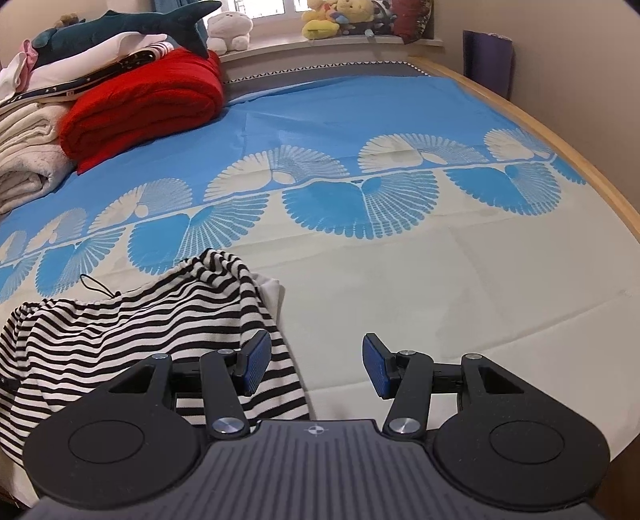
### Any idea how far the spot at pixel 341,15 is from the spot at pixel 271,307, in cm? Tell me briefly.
The spot at pixel 341,15 and the spot at pixel 271,307 sit about 138.0cm from each other.

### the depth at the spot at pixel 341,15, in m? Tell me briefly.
Along the camera's viewing axis, the spot at pixel 341,15 is 1.008m out.

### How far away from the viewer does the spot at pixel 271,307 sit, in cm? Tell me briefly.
The estimated depth of the spot at pixel 271,307 from the camera is 34.0cm.

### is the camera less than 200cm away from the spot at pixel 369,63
yes

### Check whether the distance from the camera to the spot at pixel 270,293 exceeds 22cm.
yes

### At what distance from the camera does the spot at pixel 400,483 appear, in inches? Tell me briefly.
The spot at pixel 400,483 appears at a camera distance of 1.6in.

